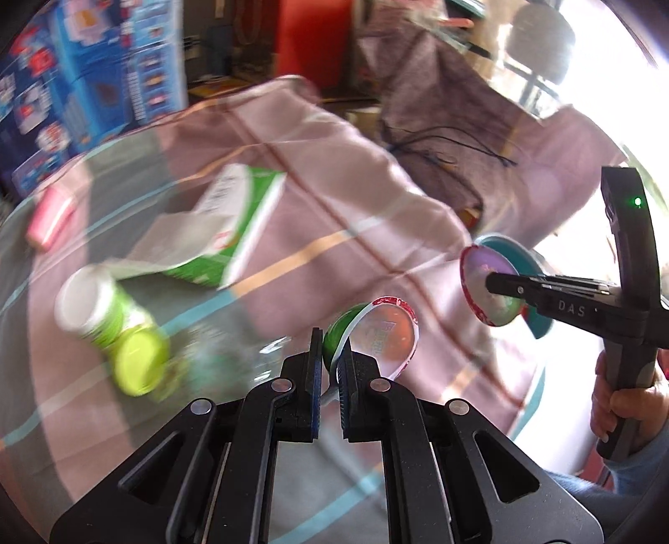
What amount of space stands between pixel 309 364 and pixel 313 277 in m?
0.162

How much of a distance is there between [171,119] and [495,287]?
0.552m

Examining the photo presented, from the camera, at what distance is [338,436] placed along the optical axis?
0.172 metres

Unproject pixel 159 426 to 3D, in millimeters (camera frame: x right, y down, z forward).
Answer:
(-137, 126, 148)

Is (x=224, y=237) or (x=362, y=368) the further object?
(x=224, y=237)

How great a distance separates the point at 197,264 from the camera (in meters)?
0.208

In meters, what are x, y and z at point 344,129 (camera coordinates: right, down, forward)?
(0.026, -0.209, 0.338)

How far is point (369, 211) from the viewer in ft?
1.015

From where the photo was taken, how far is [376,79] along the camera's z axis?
0.465 metres

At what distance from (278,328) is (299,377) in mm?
137

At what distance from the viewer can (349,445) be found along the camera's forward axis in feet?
0.552

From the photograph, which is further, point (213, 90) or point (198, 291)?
point (213, 90)

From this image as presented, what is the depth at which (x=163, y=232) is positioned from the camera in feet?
0.761

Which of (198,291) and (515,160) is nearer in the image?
(198,291)

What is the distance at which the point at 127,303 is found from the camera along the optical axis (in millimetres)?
154

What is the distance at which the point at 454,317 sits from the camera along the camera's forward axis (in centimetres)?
23.7

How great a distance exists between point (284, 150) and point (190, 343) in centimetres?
27.5
